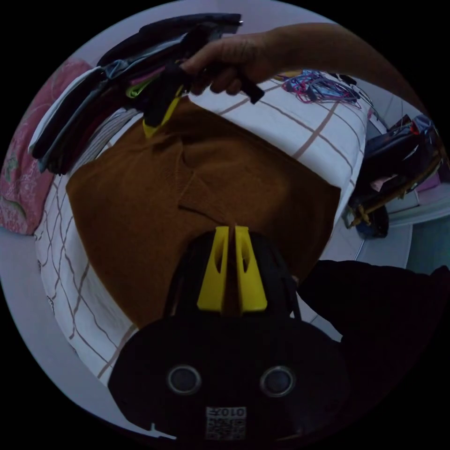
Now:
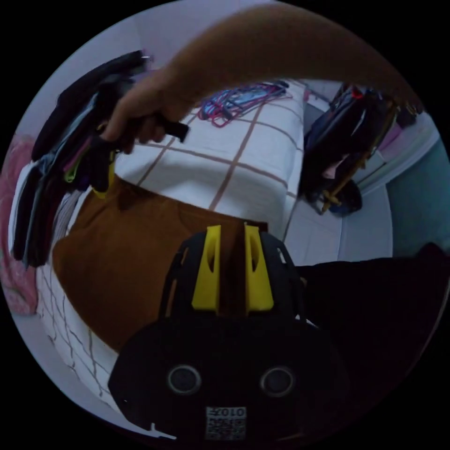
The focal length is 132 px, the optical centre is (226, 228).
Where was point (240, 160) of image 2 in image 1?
[321, 133]
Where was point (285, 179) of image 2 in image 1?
[352, 166]
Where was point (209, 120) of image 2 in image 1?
[293, 94]
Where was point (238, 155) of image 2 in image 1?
[319, 129]
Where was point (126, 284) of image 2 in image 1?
[179, 198]
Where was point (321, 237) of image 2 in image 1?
[341, 249]
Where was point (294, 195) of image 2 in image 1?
[354, 185]
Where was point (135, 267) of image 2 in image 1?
[199, 181]
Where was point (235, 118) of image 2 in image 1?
[316, 102]
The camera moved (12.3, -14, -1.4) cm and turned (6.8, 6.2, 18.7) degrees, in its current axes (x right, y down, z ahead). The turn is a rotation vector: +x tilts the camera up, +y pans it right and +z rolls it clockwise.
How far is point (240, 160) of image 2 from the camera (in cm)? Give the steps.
Same point in image 1: (321, 133)
Lens distortion: too large to triangulate
Depth ~ 37.7 cm
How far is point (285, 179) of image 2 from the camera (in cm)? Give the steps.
Same point in image 1: (352, 166)
Lens distortion: too large to triangulate
Depth ~ 37.4 cm
